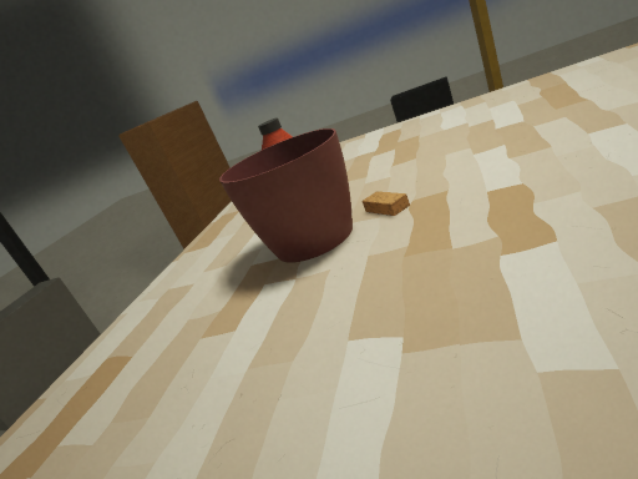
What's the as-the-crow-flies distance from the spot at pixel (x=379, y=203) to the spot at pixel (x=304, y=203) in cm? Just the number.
10.4
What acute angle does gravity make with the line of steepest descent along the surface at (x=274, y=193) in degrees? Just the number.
6
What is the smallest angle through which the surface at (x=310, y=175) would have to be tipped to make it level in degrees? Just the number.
85
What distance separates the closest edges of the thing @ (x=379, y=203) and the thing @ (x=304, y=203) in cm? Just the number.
1.9
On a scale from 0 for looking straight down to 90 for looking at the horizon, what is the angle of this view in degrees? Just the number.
68
